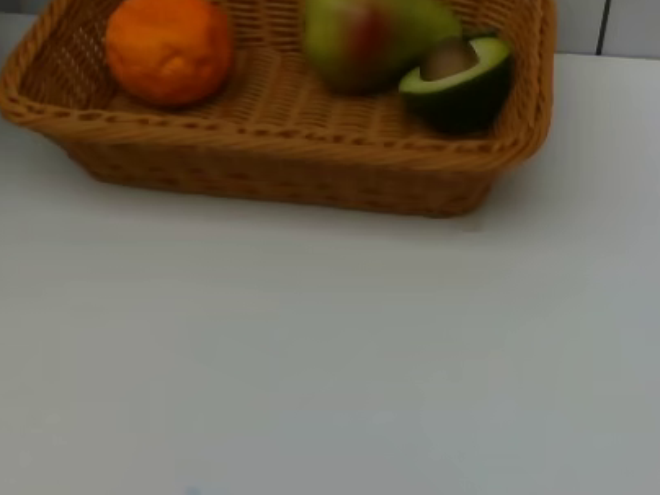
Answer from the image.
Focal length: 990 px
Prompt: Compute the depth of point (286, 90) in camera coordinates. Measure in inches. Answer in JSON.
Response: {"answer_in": 25.3}

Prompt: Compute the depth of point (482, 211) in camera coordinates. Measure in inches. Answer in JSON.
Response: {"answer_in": 22.3}

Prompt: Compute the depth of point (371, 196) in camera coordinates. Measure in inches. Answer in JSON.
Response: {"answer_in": 21.8}

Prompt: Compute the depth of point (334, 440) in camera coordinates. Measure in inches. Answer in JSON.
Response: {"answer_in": 18.0}

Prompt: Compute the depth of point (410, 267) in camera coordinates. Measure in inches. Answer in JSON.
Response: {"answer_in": 21.1}

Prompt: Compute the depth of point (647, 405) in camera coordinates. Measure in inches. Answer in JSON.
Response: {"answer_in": 18.3}

